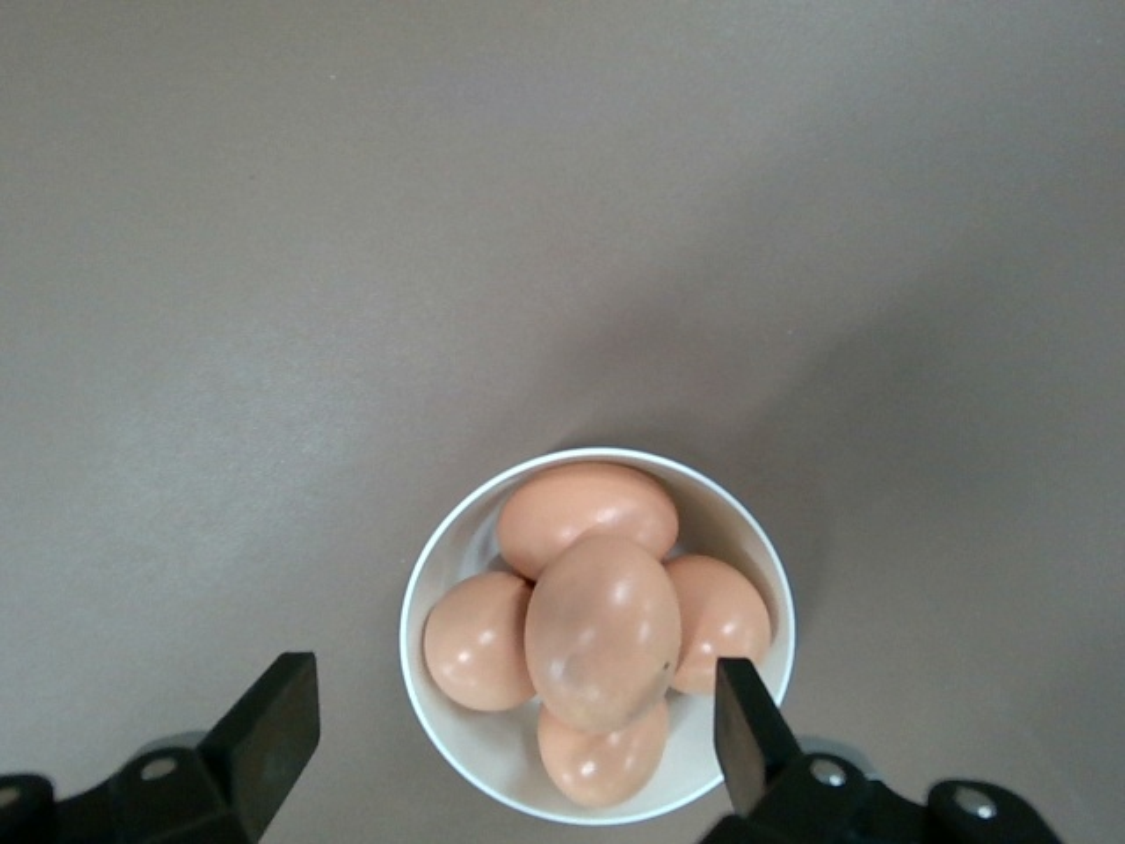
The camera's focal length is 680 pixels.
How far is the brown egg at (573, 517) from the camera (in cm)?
21.0
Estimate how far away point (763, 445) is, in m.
0.246
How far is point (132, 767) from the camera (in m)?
0.107
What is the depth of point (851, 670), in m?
0.254
